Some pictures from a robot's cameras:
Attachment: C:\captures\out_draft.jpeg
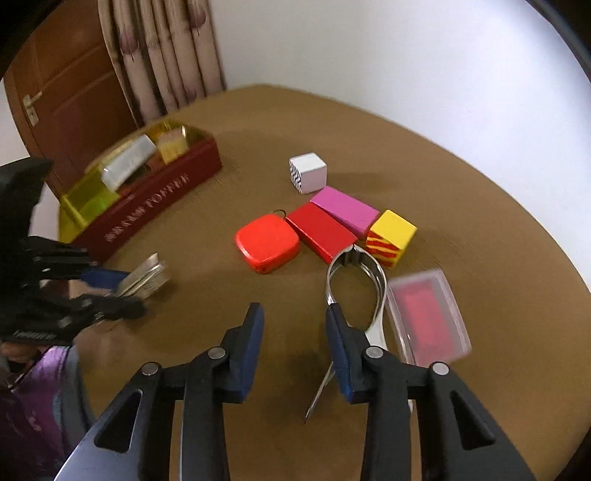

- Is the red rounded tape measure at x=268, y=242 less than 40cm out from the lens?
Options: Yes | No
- Yes
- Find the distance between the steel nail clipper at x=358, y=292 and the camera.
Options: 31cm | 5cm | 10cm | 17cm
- 17cm
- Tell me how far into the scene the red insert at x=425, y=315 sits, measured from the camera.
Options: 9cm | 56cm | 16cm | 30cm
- 16cm
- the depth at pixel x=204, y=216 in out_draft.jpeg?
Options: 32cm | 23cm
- 23cm
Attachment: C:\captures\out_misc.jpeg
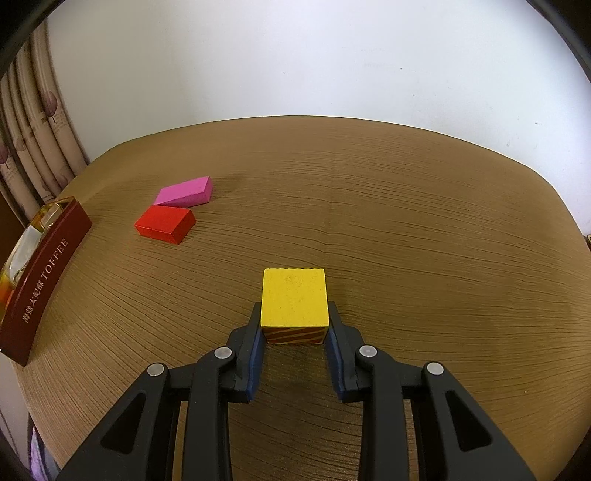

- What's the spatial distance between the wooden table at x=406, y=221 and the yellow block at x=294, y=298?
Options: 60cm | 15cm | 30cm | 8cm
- 15cm
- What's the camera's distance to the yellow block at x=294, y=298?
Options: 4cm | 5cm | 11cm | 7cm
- 11cm
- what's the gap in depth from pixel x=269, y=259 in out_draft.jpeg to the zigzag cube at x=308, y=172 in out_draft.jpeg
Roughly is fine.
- 4cm
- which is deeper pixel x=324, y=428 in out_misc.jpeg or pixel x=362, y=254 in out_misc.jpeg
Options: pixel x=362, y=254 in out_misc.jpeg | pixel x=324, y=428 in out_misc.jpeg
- pixel x=362, y=254 in out_misc.jpeg
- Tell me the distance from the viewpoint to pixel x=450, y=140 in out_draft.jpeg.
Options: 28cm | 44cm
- 28cm
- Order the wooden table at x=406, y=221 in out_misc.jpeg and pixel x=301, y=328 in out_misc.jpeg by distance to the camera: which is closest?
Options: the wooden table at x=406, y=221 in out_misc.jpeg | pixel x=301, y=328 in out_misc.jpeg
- pixel x=301, y=328 in out_misc.jpeg
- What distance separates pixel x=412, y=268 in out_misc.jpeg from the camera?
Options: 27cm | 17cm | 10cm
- 17cm
